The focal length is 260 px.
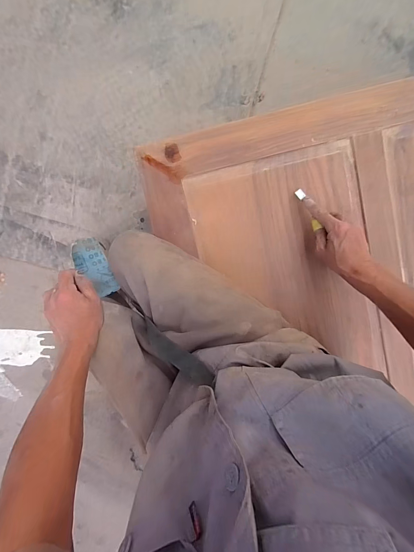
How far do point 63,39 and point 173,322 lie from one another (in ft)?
3.44

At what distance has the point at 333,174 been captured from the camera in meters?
0.53

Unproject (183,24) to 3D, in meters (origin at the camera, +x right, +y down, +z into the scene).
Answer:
(-0.080, -0.843, 0.887)

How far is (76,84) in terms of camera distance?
897mm

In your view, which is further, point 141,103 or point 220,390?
point 141,103

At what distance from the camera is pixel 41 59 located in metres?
0.89

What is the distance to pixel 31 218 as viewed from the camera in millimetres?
949

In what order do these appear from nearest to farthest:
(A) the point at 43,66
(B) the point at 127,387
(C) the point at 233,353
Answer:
(C) the point at 233,353 < (B) the point at 127,387 < (A) the point at 43,66

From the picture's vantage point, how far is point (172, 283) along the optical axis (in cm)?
45.6

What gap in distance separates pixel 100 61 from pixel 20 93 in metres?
0.29

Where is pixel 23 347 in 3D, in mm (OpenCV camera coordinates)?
(-721, 282, 1040)

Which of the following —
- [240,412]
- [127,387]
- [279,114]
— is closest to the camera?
[240,412]

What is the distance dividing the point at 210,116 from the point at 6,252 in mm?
880

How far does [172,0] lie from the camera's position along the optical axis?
2.889 ft

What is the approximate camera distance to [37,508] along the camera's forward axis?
27.0 cm

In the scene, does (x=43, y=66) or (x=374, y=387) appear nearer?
(x=374, y=387)

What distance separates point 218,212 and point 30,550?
20.32 inches

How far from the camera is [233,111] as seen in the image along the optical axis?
917mm

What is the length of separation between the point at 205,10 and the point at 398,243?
98.0cm

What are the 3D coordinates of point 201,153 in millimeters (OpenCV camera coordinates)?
(-10, -241, 521)

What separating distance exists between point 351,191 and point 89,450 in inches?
50.81

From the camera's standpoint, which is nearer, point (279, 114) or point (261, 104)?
point (279, 114)

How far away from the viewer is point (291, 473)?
19.0 centimetres
